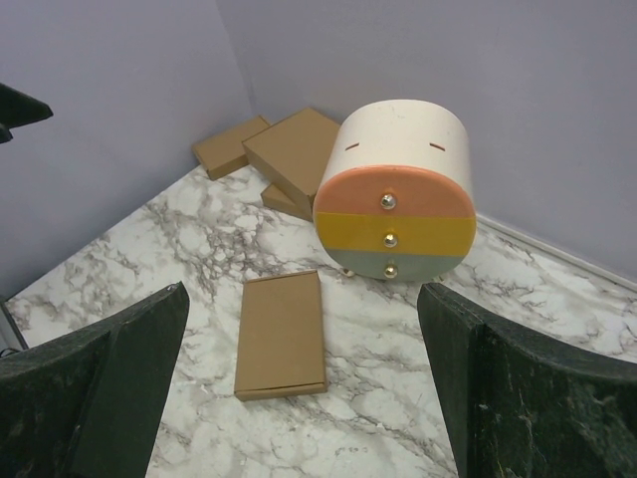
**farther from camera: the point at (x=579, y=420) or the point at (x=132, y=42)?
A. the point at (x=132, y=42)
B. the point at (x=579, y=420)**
A

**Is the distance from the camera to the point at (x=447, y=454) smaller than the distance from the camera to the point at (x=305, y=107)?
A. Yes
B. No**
A

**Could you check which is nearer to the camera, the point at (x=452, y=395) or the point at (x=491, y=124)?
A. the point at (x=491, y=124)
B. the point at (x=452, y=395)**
B

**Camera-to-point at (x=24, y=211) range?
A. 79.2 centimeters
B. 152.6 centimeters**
A

